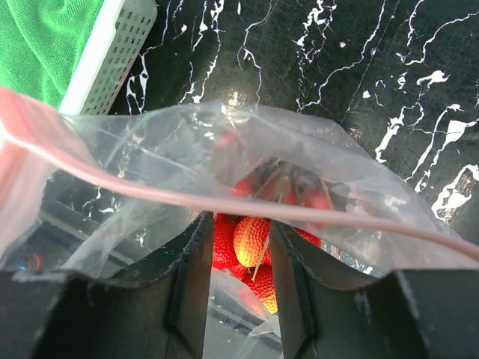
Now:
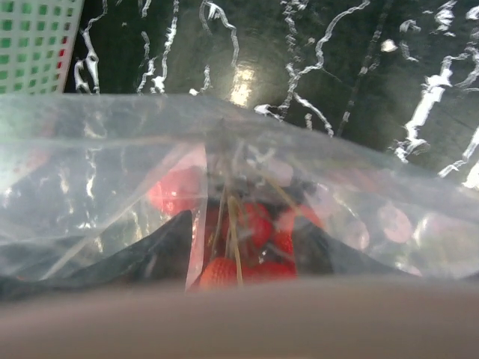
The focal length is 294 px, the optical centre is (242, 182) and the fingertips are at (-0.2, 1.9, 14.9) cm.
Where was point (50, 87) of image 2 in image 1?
[110, 94]
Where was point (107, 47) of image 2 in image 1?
[159, 69]
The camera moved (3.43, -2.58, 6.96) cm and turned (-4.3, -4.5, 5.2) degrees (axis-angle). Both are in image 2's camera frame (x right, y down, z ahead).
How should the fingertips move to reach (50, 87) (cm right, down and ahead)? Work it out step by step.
In image 1: (110, 94)
Lens distortion: small
Corrected for the turn = (110, 94) rotated by (4.3, 4.5, -5.2) degrees = (126, 84)
Shift in x = 126 − 50 = 76 px
Pixels from centre = 126 − 242 = -116 px
Depth = (focal length × move right − pixels from centre × move ahead) ÷ shift = (294 × 3.43 − (-116) × 6.96) ÷ 76 = (1008.42 − (-807.36)) ÷ 76 = 1815.78 ÷ 76 = 23.9 cm
Right of the camera ≈ -15.8 cm
Down from the camera ≈ -7.8 cm
From the fingertips = (right, down, depth) − fingertips = (-15.8, -7.8, 23.9) − (-0.2, 1.9, 14.9) = (-15.6, -9.7, 9.0) cm
Would closing now pinch that exact spot? no
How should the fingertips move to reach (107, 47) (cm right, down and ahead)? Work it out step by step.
In image 1: (159, 69)
Lens distortion: small
Corrected for the turn = (159, 69) rotated by (4.3, 4.5, -5.2) degrees = (170, 53)
Shift in x = 170 − 107 = 63 px
Pixels from centre = 170 − 242 = -72 px
Depth = (focal length × move right − pixels from centre × move ahead) ÷ shift = (294 × 3.43 − (-72) × 6.96) ÷ 63 = (1008.42 − (-501.12)) ÷ 63 = 1509.54 ÷ 63 = 24.0 cm
Right of the camera ≈ -11.2 cm
Down from the camera ≈ -11.2 cm
From the fingertips = (right, down, depth) − fingertips = (-11.2, -11.2, 24.0) − (-0.2, 1.9, 14.9) = (-11.0, -13.1, 9.1) cm
Would closing now pinch that exact spot? no
